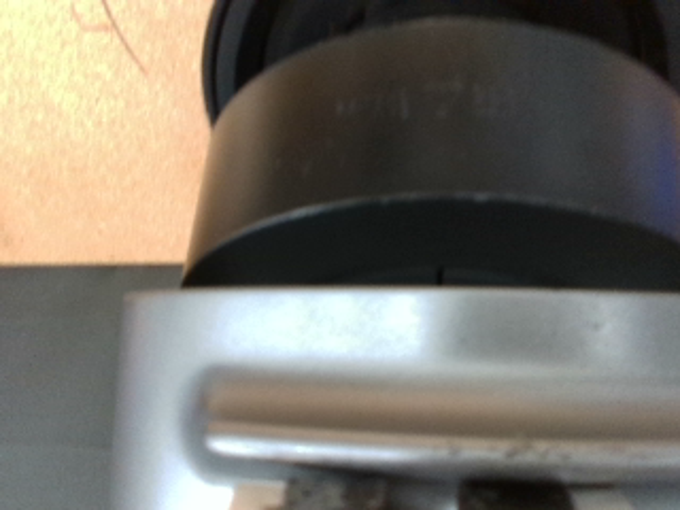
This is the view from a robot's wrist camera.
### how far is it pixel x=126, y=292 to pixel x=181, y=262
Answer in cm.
5.6 cm

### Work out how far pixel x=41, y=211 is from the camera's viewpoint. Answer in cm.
59.1 cm

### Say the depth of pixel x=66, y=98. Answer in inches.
19.7 in

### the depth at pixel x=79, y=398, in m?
0.518 m

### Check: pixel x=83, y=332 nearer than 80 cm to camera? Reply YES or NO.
YES

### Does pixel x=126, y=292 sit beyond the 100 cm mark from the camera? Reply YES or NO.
NO

